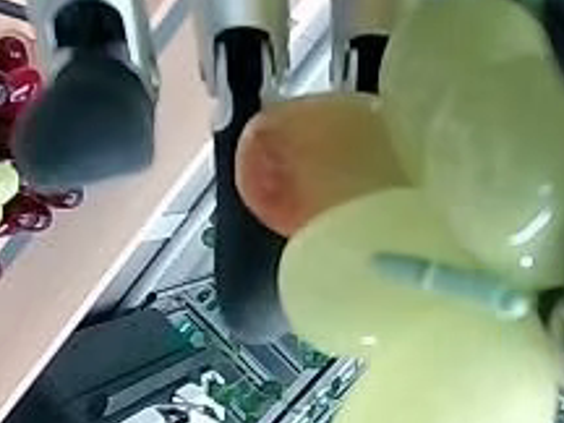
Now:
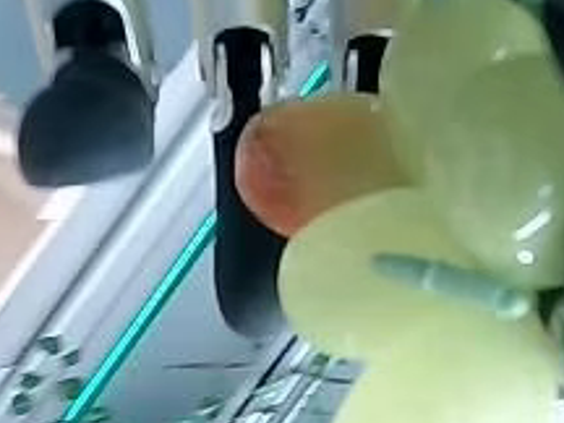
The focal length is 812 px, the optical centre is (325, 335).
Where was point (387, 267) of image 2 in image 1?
moved
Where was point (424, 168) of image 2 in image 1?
on the gripper
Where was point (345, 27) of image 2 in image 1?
on the gripper
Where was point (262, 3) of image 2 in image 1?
on the gripper
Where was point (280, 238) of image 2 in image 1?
on the gripper
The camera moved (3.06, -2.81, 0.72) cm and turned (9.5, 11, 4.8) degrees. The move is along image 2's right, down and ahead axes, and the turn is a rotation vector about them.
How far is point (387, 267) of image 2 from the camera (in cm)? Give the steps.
Same point in image 1: it moved, so can't triangulate
Depth by eye ≈ 9.0 cm
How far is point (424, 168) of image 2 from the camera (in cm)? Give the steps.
Same point in image 1: it moves with the camera, so can't triangulate
Depth by eye ≈ 9.2 cm
